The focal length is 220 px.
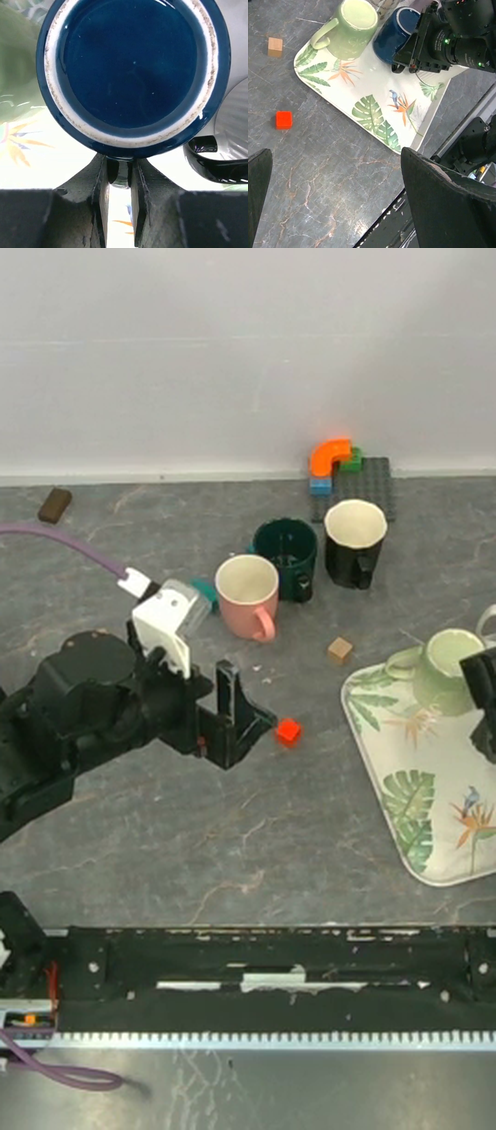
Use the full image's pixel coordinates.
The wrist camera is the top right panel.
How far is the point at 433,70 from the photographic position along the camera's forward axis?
0.409 metres

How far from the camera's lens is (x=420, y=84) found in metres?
0.541

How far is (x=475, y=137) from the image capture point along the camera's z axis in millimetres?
511

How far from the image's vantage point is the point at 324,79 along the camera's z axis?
43.3cm

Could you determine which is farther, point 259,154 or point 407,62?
point 407,62

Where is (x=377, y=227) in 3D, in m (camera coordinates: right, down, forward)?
(0.008, 0.185, 0.405)

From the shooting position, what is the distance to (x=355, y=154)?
0.425 metres

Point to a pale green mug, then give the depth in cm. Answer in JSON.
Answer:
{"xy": [350, 23], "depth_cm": 38.6}

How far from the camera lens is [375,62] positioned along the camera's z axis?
0.500 meters

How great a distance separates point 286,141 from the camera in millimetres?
370

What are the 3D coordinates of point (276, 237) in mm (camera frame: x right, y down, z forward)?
(-148, 176, 325)

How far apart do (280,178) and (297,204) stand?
5.0 centimetres

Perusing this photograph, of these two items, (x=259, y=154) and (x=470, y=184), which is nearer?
(x=470, y=184)

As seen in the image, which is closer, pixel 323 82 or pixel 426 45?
pixel 426 45

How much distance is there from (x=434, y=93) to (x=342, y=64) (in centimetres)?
23.4

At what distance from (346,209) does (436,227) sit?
0.315 m

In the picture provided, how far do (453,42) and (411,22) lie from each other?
132mm

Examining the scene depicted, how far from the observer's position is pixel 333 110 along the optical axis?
429 millimetres
